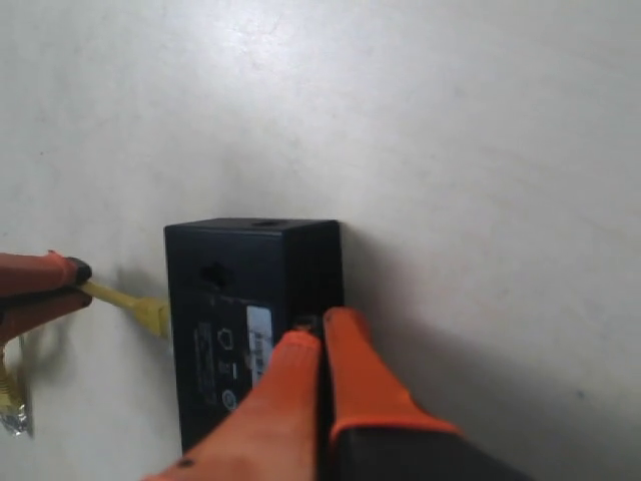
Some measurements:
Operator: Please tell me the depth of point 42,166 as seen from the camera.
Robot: That's 25 centimetres.
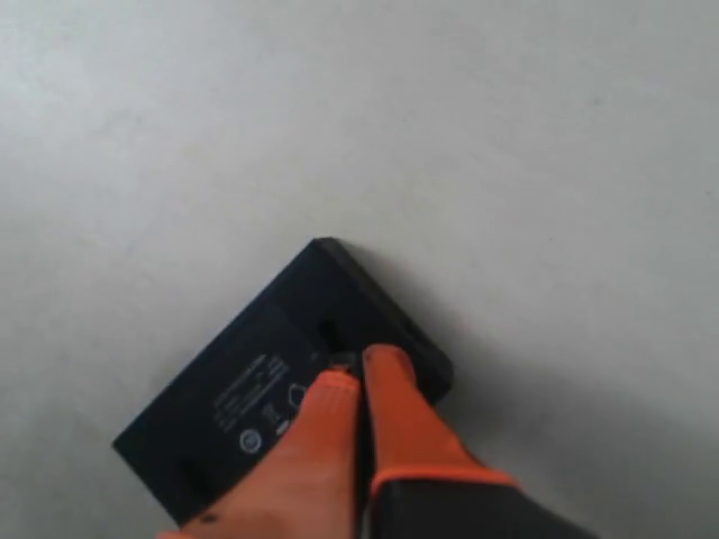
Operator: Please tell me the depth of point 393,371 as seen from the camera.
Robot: That's 11 centimetres.
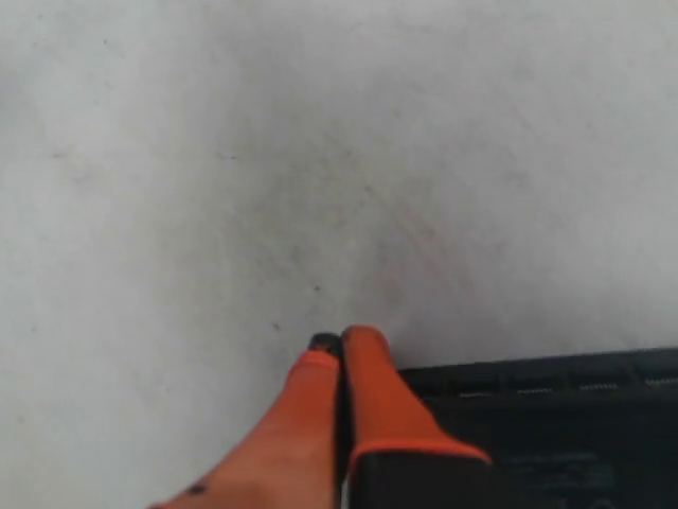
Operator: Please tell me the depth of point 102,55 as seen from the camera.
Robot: That's 15 centimetres.
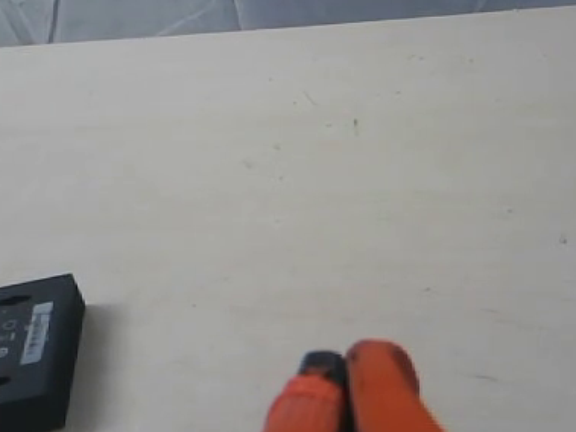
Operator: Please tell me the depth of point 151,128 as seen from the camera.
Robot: That's 56 centimetres.
